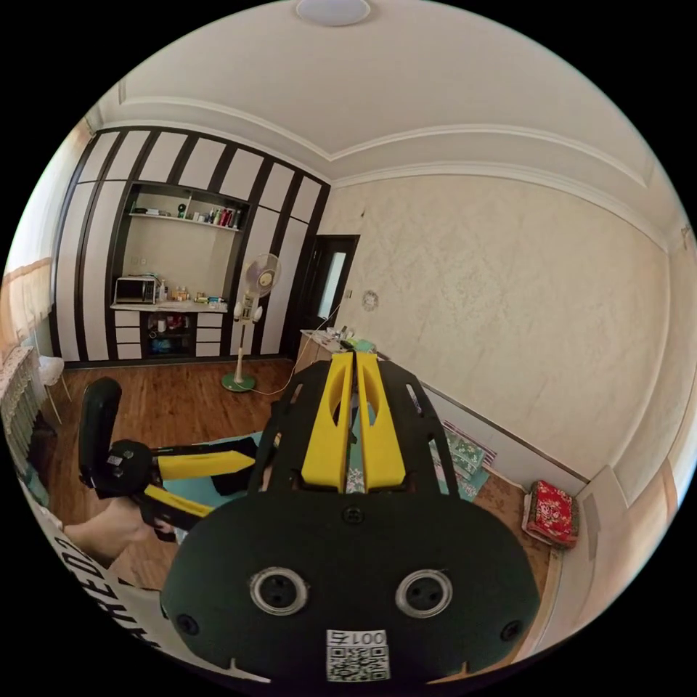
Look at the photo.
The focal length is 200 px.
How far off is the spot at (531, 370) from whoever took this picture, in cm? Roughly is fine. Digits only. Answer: 132
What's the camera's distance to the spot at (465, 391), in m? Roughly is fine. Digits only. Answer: 1.74
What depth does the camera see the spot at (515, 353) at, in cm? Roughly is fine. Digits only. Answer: 142
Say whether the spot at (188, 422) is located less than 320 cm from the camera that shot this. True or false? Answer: true
